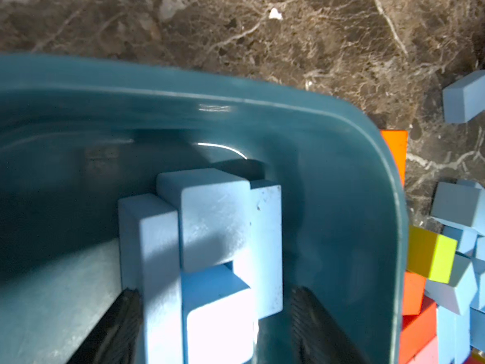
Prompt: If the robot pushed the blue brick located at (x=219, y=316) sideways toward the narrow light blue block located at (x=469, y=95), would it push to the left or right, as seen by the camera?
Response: right

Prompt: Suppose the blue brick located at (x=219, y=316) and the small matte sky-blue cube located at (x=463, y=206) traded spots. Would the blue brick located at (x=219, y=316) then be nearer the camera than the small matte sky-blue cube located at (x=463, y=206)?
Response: no

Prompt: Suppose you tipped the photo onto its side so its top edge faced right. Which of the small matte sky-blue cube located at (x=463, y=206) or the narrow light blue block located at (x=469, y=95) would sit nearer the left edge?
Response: the small matte sky-blue cube

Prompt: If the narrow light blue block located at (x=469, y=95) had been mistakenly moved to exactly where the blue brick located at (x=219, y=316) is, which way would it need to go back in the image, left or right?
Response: right

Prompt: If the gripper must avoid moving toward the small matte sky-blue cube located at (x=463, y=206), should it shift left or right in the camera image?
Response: left

